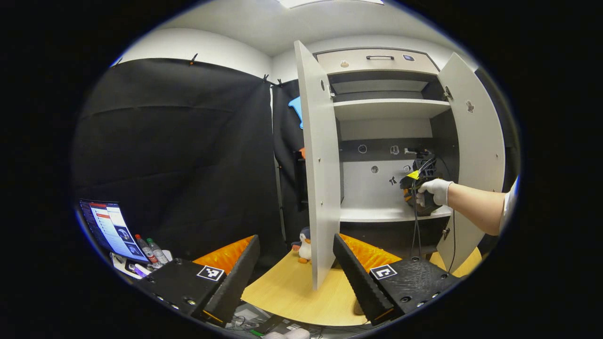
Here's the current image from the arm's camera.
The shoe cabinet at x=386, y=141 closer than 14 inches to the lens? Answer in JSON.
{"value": false}
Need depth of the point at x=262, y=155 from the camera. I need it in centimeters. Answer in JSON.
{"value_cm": 101.2}
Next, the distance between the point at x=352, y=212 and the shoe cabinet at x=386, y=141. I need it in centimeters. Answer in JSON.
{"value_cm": 41.1}
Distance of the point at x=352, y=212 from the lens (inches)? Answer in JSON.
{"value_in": 21.0}
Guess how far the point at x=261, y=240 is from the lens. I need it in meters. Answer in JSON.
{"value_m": 0.987}
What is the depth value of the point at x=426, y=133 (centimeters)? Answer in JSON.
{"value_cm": 53.8}
